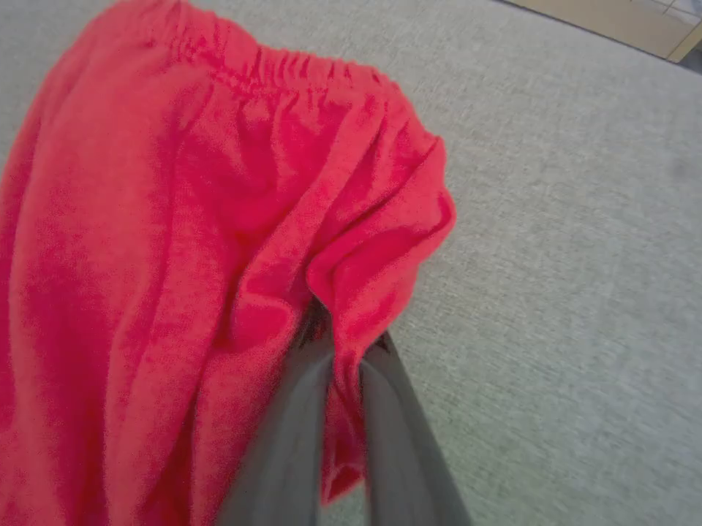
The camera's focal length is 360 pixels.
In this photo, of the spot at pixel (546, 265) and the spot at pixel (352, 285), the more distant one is the spot at pixel (546, 265).
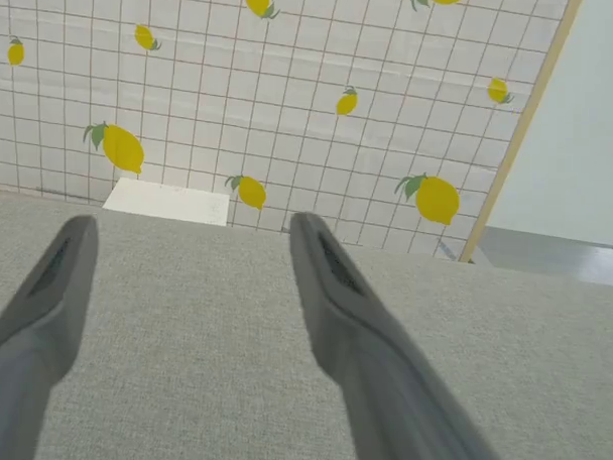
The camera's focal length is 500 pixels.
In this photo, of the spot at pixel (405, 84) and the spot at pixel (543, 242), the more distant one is the spot at pixel (543, 242).
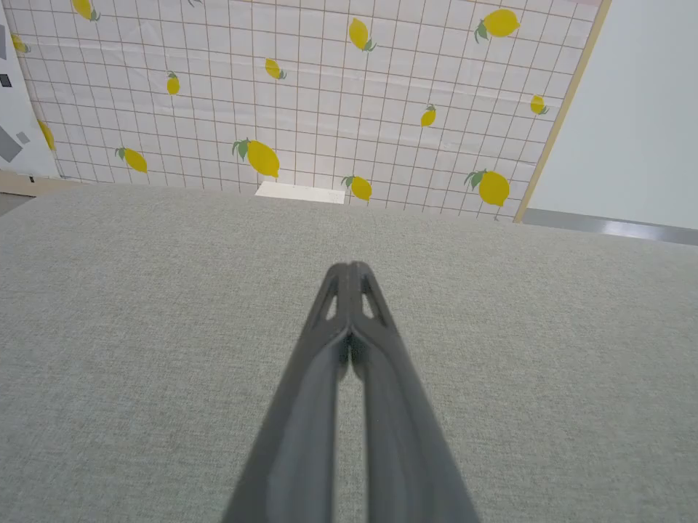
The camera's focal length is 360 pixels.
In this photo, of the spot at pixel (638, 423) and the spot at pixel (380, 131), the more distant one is the spot at pixel (380, 131).
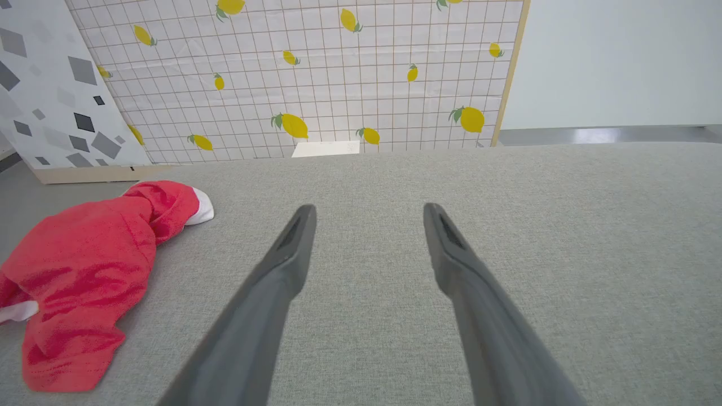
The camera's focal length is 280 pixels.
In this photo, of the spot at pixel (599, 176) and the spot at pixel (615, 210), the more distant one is the spot at pixel (599, 176).
